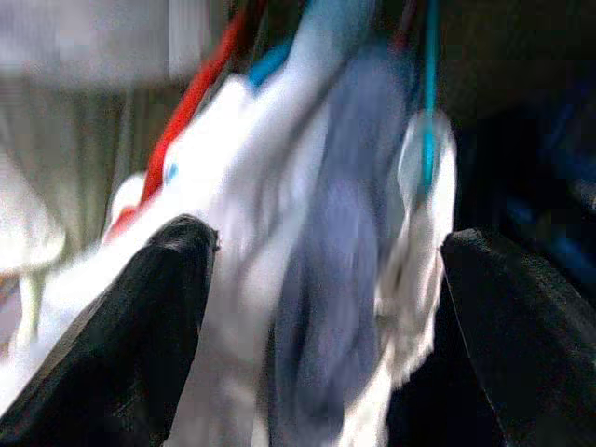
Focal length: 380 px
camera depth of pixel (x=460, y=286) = 9 centimeters
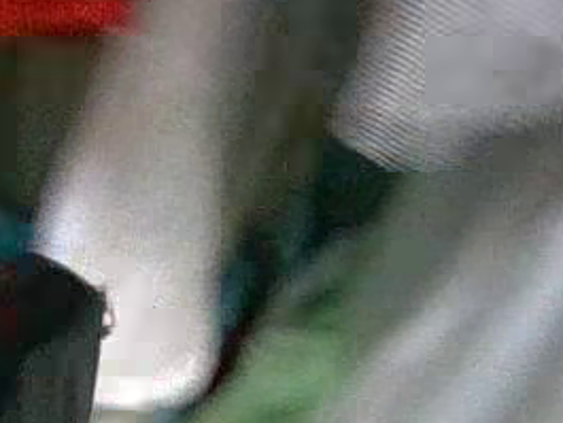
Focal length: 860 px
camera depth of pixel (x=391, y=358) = 32 centimeters
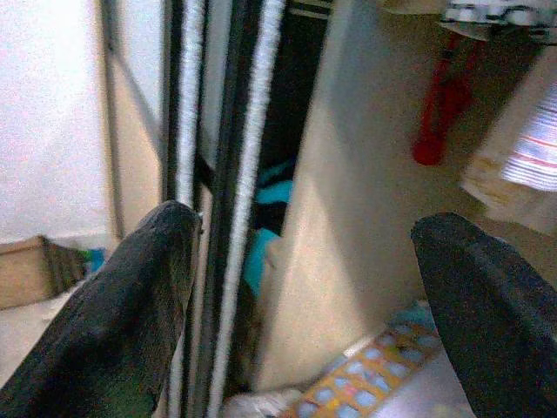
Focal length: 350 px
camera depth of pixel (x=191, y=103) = 26 centimeters
